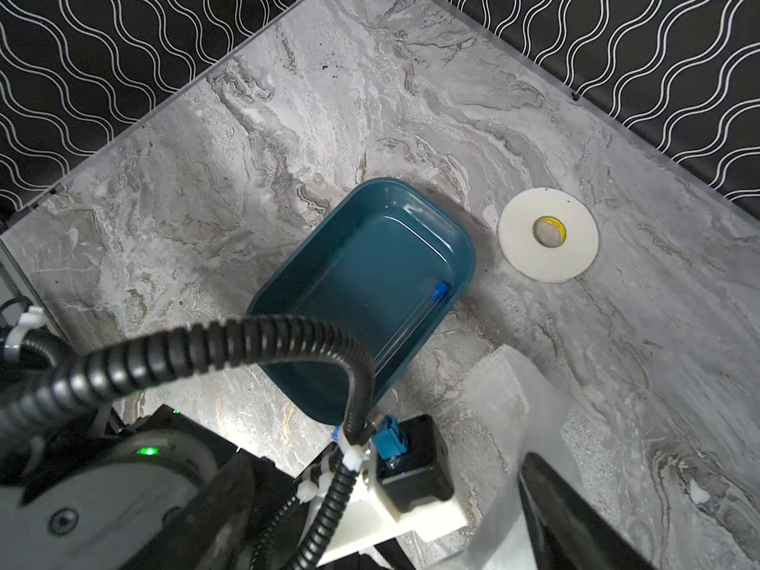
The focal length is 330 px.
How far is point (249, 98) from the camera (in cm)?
50.0
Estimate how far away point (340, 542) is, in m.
0.162
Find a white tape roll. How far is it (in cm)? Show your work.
Pixel: (545, 217)
Opposite edges: (507, 204), (588, 265)
Size in the image = √((588 − 507)² + (265 − 204)²) = 101 px
Physical size ≈ 12.2 cm
Distance from the camera = focal length × physical size / size in the image = 330 × 12.2 / 101 = 39.9 cm
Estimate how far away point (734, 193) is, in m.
0.447
